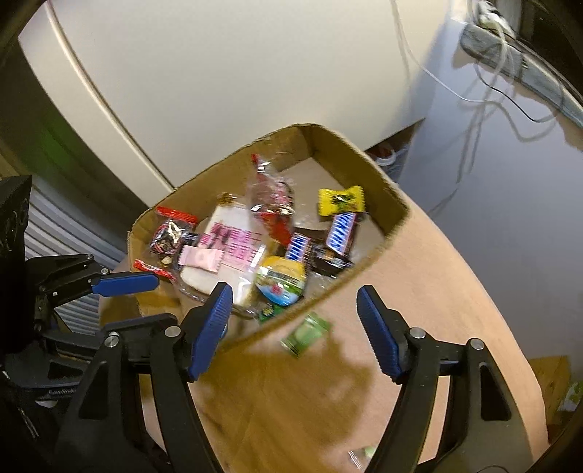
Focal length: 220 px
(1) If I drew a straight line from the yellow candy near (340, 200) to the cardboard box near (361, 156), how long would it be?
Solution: approx. 2.0 inches
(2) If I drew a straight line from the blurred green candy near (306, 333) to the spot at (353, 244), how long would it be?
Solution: approx. 4.0 inches
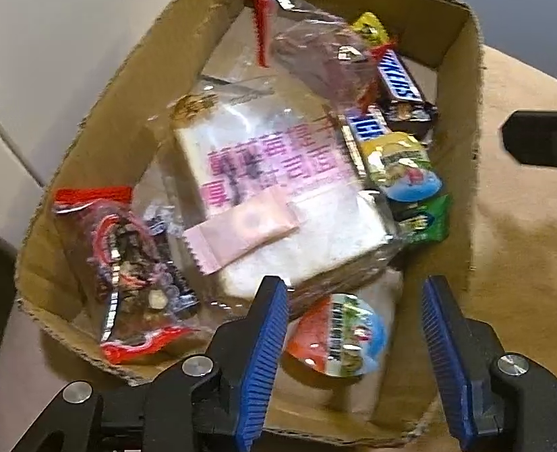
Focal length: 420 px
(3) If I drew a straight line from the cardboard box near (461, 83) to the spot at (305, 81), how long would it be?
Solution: approx. 3.9 inches
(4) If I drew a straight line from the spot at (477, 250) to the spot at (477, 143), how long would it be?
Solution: approx. 2.9 inches
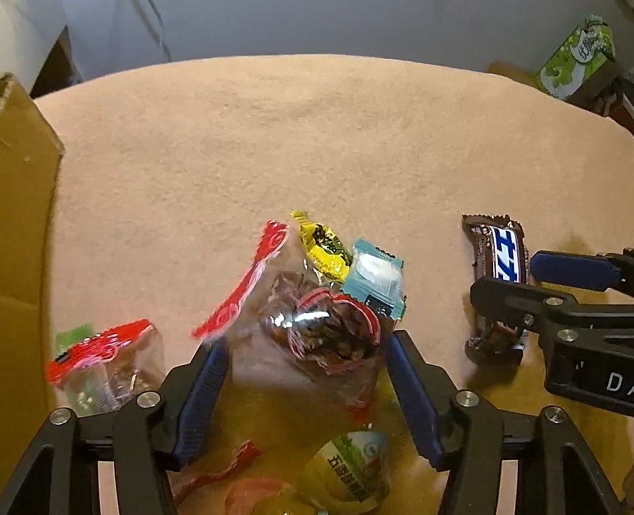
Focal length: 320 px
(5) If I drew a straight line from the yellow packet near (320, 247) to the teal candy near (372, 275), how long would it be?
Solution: approx. 0.9 inches
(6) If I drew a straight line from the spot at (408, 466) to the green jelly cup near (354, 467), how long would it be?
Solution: approx. 1.4 inches
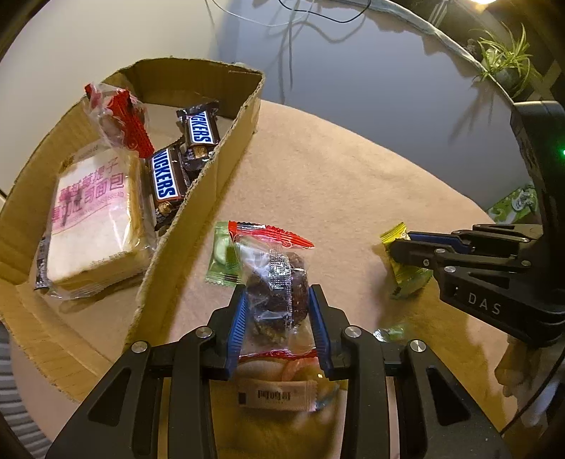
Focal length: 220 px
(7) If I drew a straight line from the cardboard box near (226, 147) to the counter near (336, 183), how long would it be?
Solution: approx. 4.2 inches
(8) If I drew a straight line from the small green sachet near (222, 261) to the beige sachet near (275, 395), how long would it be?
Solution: approx. 3.7 inches
